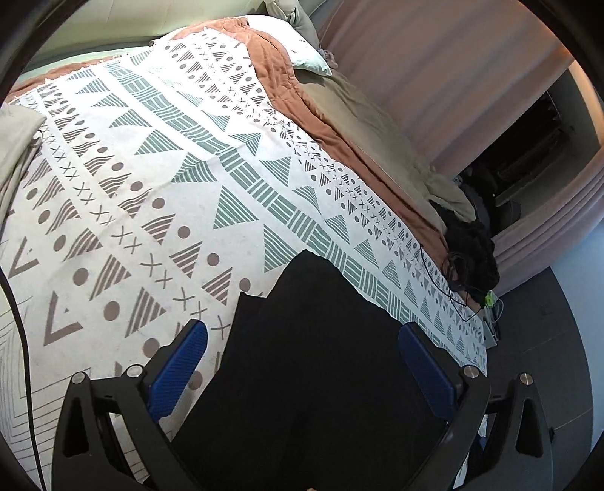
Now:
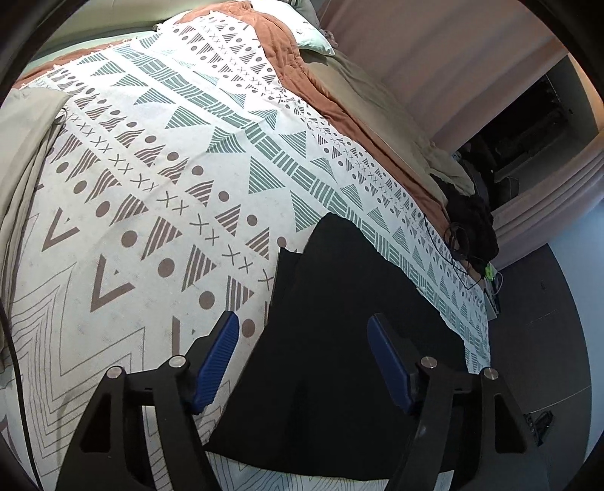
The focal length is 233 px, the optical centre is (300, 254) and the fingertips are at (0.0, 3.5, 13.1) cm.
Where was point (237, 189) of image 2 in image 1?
[200, 223]
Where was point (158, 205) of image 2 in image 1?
[112, 242]
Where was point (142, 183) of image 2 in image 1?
[101, 216]
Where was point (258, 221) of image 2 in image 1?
[220, 260]
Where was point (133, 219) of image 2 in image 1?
[85, 256]
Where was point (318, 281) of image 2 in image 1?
[282, 330]
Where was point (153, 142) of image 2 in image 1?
[119, 170]
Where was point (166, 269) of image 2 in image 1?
[111, 312]
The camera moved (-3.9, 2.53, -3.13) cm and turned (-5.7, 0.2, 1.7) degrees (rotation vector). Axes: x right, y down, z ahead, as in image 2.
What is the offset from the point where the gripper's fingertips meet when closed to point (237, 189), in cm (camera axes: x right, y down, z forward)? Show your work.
Match in image 1: (200, 223)
Lens distortion: too large to triangulate
Estimated depth ≈ 27.9 cm
Right of the camera ≈ -8.0 cm
Down from the camera ≈ -8.3 cm
From the fingertips = (right, down, depth) − fingertips = (-8.0, -8.3, 27.9) − (0.0, 3.5, 13.1) = (-8.0, -11.8, 14.8) cm
Between the fingers? no
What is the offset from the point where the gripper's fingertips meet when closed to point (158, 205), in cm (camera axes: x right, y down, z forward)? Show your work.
Match in image 1: (112, 242)
Lens distortion: too large to triangulate
Estimated depth ≈ 19.4 cm
Right of the camera ≈ -13.9 cm
Down from the camera ≈ -4.8 cm
From the fingertips = (right, down, depth) − fingertips = (-13.9, -4.8, 19.4) − (0.0, 3.5, 13.1) = (-13.9, -8.3, 6.3) cm
Between the fingers? no
